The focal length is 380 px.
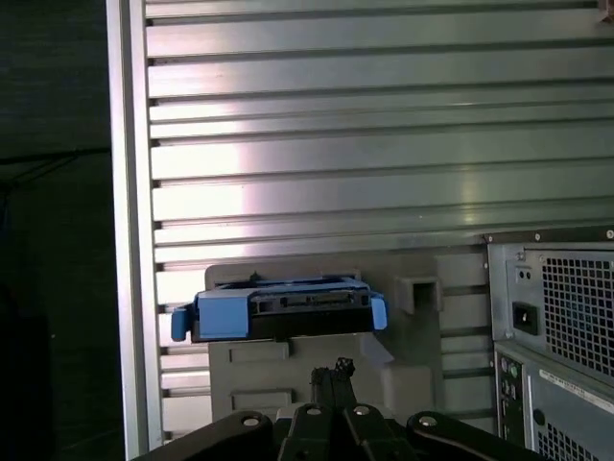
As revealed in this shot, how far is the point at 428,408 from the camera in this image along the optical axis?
0.709 ft

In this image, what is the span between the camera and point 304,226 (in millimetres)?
364

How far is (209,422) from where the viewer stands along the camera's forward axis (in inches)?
13.91

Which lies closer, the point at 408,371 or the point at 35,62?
the point at 408,371

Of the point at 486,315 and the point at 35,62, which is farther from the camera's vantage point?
the point at 35,62

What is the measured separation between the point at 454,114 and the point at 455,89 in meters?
0.025

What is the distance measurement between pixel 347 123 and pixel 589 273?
0.761 ft

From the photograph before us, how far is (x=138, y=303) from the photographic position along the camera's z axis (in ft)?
1.185

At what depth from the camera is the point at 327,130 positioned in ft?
1.204

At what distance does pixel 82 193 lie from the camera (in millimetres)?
1150

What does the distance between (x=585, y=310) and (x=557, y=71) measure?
0.825ft

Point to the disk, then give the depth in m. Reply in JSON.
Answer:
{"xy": [279, 309], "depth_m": 0.208}

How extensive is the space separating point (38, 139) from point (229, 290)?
124.7cm

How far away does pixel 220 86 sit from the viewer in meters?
0.366

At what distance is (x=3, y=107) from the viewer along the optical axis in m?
1.168

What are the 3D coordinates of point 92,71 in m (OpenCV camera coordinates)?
(-0.664, -0.504, 1.161)

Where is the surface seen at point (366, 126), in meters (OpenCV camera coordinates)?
(0.057, -0.105, 0.368)

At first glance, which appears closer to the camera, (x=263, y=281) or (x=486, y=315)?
(x=263, y=281)
